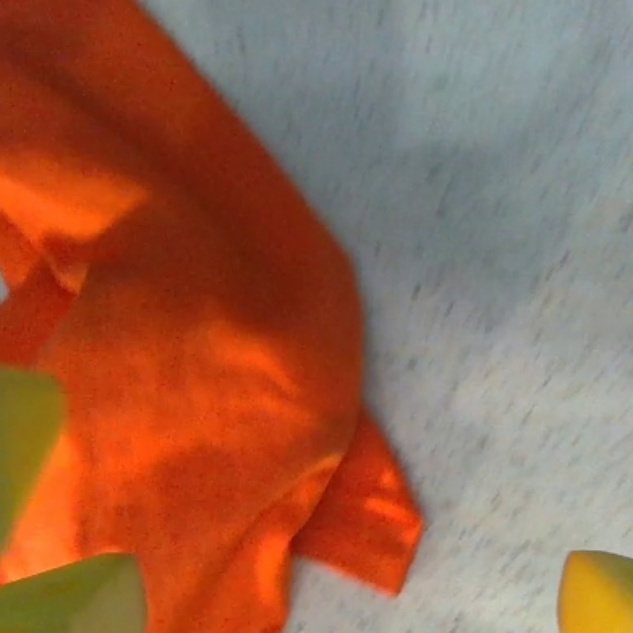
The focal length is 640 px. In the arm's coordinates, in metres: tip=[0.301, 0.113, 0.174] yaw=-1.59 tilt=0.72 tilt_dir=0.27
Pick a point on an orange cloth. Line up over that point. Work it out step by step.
Orange cloth: pixel (182, 290)
Spot straight below the gripper: (450, 528)
Error right in the picture ~ -0.086 m
Error up in the picture ~ 0.084 m
Picture right, in the arm's axes = (cos(yaw), sin(yaw)) = (cos(-1.59), sin(-1.59)) = (-0.019, -1.000)
Picture up, in the arm's axes = (-sin(yaw), cos(yaw)) = (1.000, -0.019)
Move = error right * picture right + error up * picture up = -0.086 * (-0.019, -1.000) + 0.084 * (1.000, -0.019) = (0.086, 0.084) m
New position = tip + move = (0.301, 0.113) + (0.086, 0.084) = (0.387, 0.197) m
Length of the move = sqrt(0.086**2 + 0.084**2) = 0.120 m
Lined up to begin with (within 0.02 m)? 0.120 >= 0.02, so no
